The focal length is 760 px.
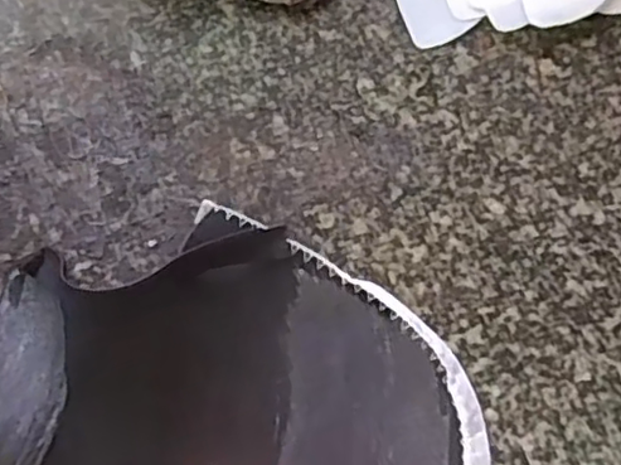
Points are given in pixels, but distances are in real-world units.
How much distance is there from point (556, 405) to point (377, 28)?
0.196m

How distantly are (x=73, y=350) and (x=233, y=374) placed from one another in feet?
0.225

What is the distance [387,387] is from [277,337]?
51 mm

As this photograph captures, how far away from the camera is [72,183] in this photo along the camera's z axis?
0.351 meters

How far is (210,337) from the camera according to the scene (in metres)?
0.330

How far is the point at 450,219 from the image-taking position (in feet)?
1.214

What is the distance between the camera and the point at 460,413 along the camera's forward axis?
34.0cm

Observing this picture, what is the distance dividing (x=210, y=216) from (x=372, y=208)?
79mm

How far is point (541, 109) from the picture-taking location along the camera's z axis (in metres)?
0.390

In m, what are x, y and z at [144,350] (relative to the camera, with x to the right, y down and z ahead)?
(-0.070, 0.048, 0.317)

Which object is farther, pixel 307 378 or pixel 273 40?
pixel 273 40

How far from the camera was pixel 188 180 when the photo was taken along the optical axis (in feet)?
1.173

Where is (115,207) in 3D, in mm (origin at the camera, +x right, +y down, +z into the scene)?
(-93, -12, 351)

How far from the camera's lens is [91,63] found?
1.201 ft

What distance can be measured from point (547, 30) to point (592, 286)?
0.132 m

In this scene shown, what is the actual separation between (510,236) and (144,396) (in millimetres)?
183

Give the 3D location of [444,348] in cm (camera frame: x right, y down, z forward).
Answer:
(5.7, 4.9, 34.8)

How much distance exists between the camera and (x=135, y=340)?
315 millimetres

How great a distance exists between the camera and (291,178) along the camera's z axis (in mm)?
364

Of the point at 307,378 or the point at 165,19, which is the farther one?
the point at 165,19
